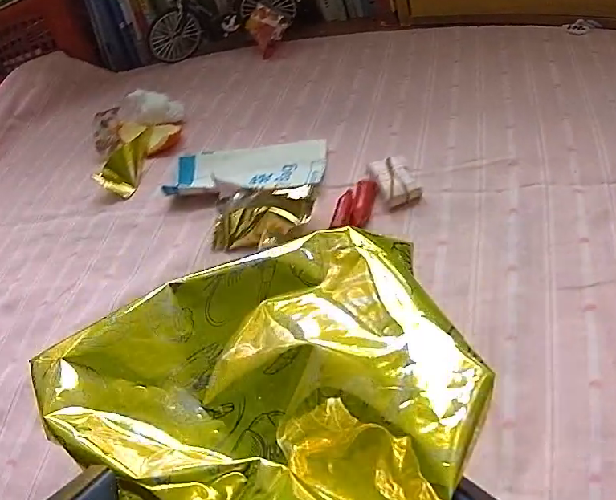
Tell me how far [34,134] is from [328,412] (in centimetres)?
58.9

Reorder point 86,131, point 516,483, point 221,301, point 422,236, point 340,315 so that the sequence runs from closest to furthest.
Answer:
point 340,315, point 221,301, point 516,483, point 422,236, point 86,131

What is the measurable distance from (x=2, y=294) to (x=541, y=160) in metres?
0.400

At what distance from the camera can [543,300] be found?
0.994 feet

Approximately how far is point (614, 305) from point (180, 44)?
0.544m

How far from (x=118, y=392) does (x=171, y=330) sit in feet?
0.078

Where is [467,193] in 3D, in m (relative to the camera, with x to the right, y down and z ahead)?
(0.103, -0.038, 0.377)

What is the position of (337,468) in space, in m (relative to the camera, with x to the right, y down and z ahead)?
(0.007, 0.047, 0.124)

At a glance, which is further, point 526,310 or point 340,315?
point 526,310

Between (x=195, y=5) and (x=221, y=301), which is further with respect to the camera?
(x=195, y=5)

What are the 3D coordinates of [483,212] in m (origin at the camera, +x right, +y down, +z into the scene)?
(0.108, -0.025, 0.361)

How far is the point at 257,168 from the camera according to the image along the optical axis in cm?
43.9

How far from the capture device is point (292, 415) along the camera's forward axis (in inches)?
5.49

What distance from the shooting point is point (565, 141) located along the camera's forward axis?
1.312 ft

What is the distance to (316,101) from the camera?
50.7cm

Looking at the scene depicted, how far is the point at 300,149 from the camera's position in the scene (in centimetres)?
44.2

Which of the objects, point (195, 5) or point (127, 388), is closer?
point (127, 388)

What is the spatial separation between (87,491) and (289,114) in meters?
0.425

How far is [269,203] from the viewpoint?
36.8 centimetres

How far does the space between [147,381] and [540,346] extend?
0.202 metres

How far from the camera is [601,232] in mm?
329

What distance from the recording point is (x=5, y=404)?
1.081ft

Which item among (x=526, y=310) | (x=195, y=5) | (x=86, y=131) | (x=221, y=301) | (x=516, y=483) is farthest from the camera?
(x=195, y=5)
